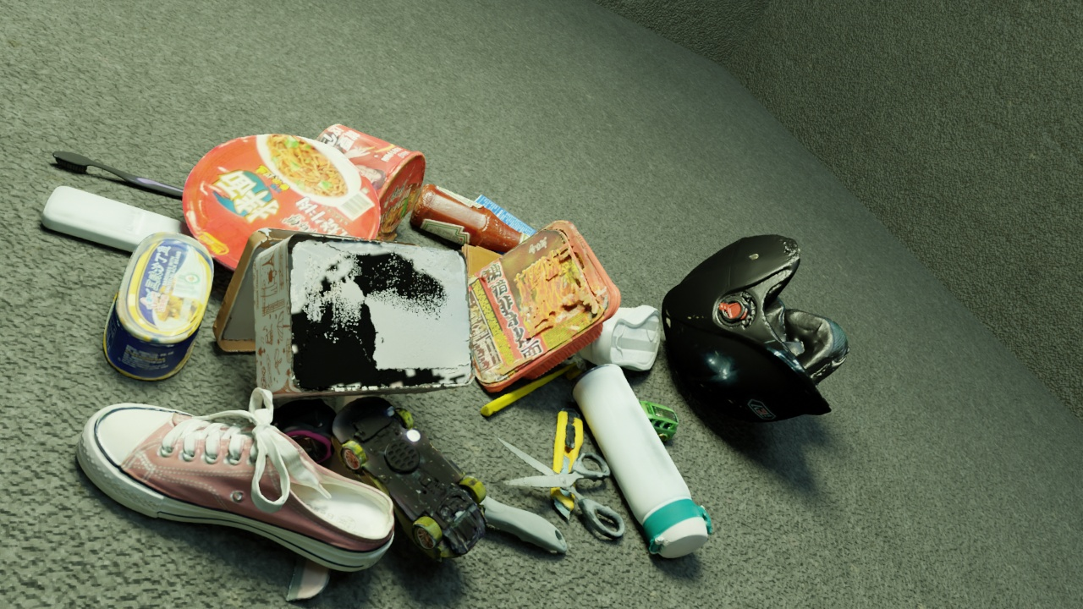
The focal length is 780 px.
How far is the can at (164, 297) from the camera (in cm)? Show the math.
Opposite edges: (185, 235), (133, 378)
True size across the line of sight ≈ 13.4 cm
Size in the image = √((185 - 133)² + (378 - 235)²) = 152 px
Depth = focal length · true size / size in the image = 780 · 13.4 / 152 = 68.8 cm
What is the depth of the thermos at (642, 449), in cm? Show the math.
Opposite edges: (598, 365), (690, 553)
True size across the line of sight ≈ 23.2 cm
Size in the image = √((690 - 598)² + (553 - 365)²) = 209 px
Depth = focal length · true size / size in the image = 780 · 23.2 / 209 = 86.6 cm
